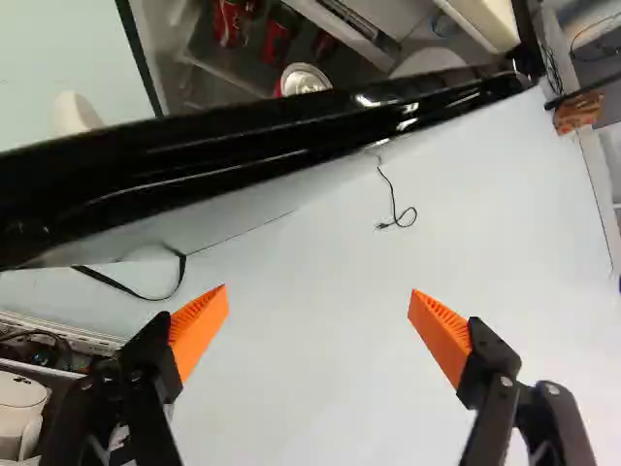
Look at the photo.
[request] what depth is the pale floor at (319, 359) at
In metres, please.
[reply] 1.01 m
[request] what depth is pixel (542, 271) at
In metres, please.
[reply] 1.87 m
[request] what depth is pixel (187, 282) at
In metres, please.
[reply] 0.80 m
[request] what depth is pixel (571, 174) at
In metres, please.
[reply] 2.29 m
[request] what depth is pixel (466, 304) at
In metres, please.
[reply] 1.43 m
